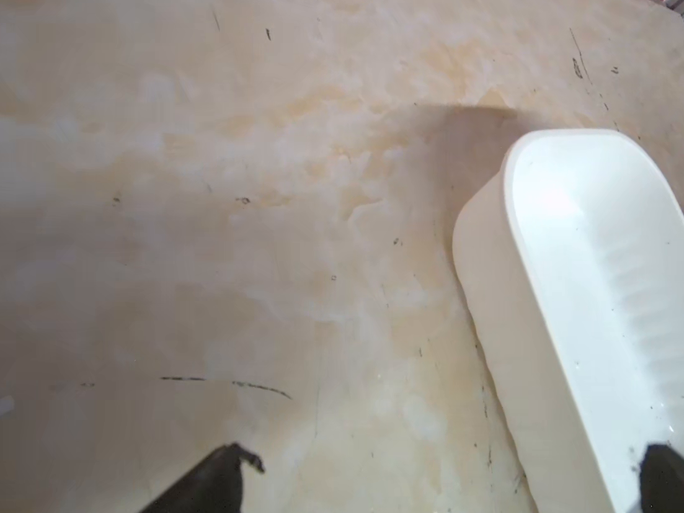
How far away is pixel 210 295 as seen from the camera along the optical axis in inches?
7.56

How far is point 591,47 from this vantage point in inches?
15.65

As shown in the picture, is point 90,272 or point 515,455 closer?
point 90,272

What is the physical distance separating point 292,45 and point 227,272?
135 mm

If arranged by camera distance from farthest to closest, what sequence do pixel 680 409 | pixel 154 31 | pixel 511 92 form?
pixel 511 92 > pixel 680 409 > pixel 154 31

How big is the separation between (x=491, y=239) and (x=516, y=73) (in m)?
0.204

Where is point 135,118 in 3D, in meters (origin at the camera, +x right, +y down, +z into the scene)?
(-0.089, -0.058, 0.207)

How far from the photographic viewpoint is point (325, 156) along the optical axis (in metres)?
0.233

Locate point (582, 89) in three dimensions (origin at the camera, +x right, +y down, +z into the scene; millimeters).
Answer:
(232, -152, 357)

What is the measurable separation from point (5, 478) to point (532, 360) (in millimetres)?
188

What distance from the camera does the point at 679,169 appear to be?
15.09 inches

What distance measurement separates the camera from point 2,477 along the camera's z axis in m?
0.156

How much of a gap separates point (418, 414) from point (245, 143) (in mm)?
152

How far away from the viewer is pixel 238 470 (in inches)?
4.15

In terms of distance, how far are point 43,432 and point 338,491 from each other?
103 millimetres

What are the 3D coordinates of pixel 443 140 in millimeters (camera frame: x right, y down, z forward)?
(69, -73, 269)

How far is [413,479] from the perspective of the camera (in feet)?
0.635

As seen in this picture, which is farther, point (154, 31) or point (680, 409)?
point (680, 409)

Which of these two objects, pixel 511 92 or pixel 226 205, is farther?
pixel 511 92

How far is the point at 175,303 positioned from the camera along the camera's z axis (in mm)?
187

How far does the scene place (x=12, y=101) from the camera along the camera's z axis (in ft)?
0.639

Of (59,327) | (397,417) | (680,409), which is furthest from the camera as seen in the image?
(680,409)

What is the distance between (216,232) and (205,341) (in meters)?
0.045
